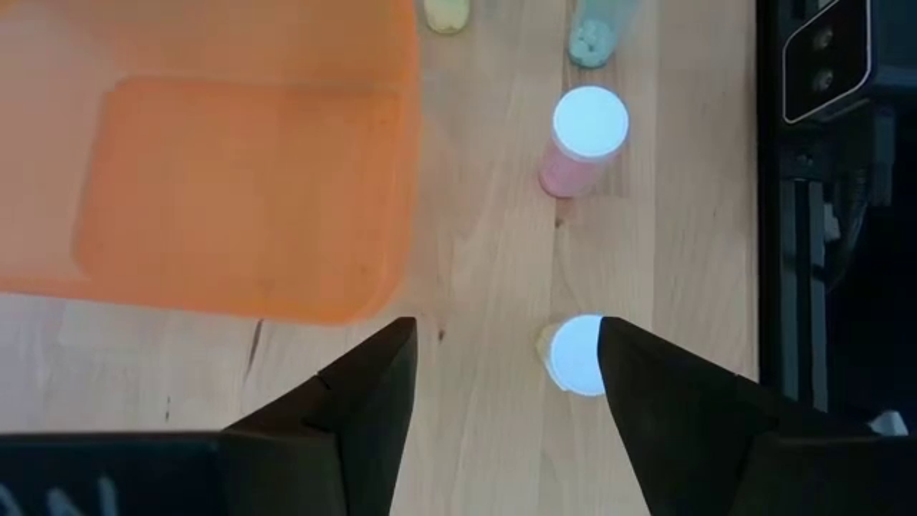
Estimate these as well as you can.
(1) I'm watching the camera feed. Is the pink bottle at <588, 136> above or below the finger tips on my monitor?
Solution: above
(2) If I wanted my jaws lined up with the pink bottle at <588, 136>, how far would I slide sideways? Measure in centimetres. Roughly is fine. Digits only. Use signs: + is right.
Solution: 3
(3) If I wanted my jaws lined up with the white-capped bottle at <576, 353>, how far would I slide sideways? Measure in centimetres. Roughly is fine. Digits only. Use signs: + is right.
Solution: 3
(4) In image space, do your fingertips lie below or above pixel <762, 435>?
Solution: above
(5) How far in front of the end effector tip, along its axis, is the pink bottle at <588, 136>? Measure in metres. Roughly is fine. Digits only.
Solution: 0.07
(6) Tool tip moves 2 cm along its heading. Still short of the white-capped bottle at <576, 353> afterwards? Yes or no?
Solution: yes
